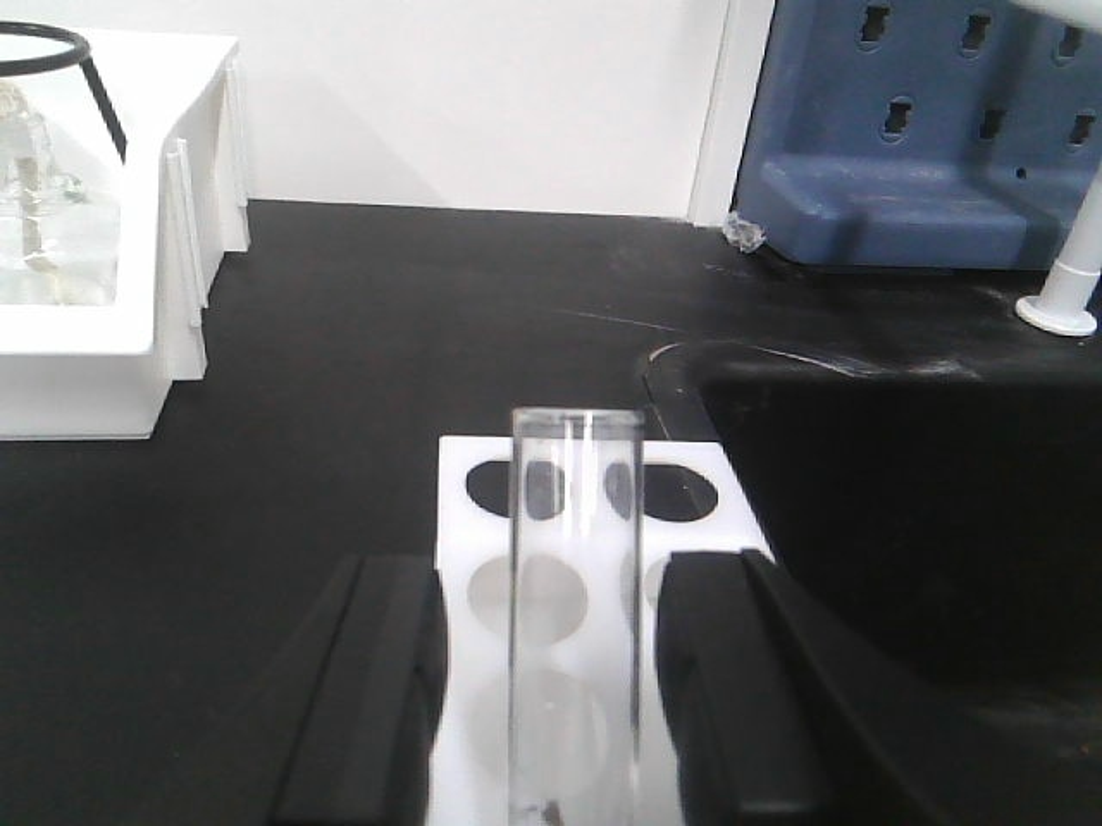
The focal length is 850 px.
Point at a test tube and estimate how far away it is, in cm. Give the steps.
Location: (575, 472)
Endpoints: (511, 616), (638, 617)
Size in the image = sqrt((638 - 511)^2 + (617 - 616)^2) = 127 px
Physical size: about 1.8 cm
Depth = focal length * physical size / size in the image = 850 * 1.8 / 127 = 12.0 cm
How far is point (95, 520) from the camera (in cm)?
30.4
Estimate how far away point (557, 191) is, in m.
0.59
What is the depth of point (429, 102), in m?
0.55
